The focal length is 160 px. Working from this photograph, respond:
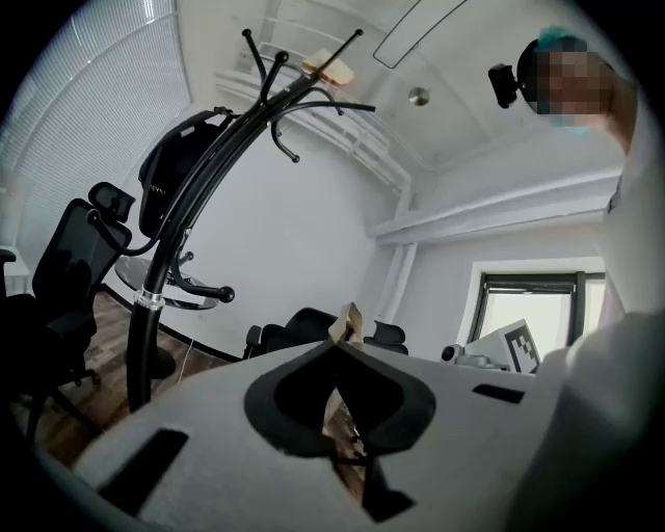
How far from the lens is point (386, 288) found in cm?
173.6

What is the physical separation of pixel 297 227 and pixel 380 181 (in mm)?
1457

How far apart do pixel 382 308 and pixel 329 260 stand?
0.80 meters

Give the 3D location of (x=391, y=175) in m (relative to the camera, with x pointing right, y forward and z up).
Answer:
(0.763, 1.822, 1.174)

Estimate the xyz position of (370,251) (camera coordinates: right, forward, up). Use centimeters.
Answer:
(49.1, 201.3, 16.7)

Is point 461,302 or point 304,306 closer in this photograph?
point 461,302

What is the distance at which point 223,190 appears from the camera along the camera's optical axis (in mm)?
1391

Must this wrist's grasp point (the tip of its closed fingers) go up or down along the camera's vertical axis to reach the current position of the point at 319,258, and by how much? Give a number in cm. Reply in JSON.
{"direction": "up", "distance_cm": 12.6}

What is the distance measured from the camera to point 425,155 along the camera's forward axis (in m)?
1.73

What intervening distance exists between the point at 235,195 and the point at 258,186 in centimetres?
26.9

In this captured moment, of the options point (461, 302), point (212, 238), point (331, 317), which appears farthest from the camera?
point (212, 238)

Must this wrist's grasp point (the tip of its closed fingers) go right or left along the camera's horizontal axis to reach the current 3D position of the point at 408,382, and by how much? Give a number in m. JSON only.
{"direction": "right", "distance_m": 0.023}

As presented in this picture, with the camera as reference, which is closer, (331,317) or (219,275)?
(331,317)

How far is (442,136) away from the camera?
138.7cm

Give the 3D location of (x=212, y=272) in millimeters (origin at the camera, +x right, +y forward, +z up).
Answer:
(-1192, 1335, -80)

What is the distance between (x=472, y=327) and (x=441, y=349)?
0.39m

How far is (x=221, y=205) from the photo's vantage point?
138.4cm

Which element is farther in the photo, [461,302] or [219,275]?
[219,275]

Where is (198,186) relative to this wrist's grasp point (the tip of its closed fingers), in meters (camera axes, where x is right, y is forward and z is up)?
(-0.213, 0.073, 0.174)

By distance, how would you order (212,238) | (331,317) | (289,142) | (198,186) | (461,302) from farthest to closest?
(289,142)
(212,238)
(461,302)
(331,317)
(198,186)

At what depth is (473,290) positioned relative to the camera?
112.2 cm

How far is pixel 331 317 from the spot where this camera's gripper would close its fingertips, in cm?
57.7

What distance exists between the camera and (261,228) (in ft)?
5.02

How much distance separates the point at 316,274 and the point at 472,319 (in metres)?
1.62

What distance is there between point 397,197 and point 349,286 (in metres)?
1.54

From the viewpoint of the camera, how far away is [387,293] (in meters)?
1.69

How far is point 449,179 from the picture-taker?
4.945ft
